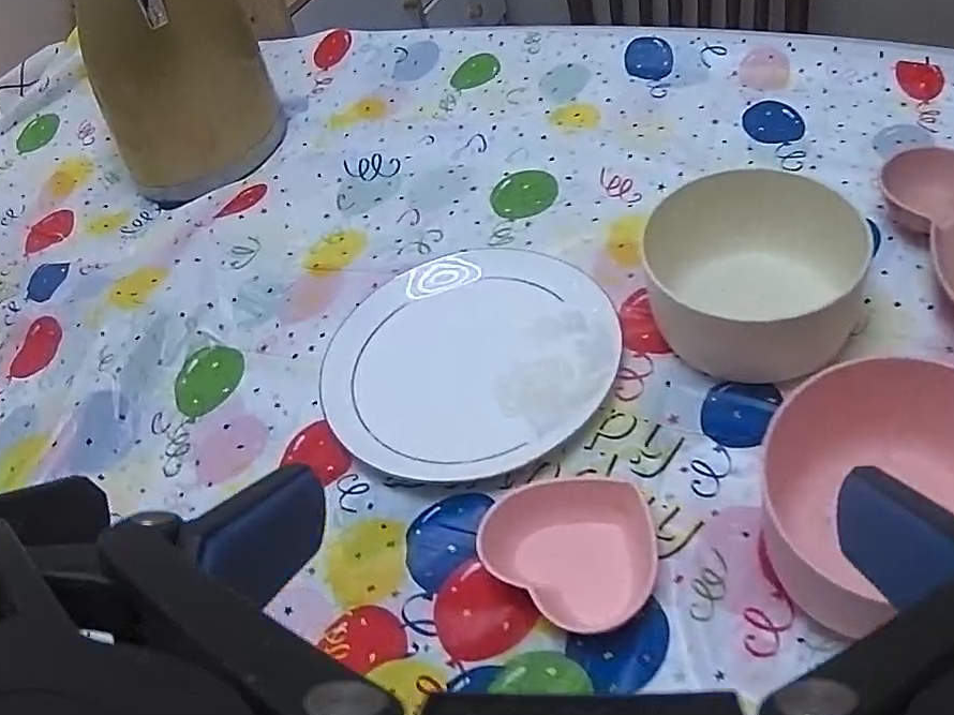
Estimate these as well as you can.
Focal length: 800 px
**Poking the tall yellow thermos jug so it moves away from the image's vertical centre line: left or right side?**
right

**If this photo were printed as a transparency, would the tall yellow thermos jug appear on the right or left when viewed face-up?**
left

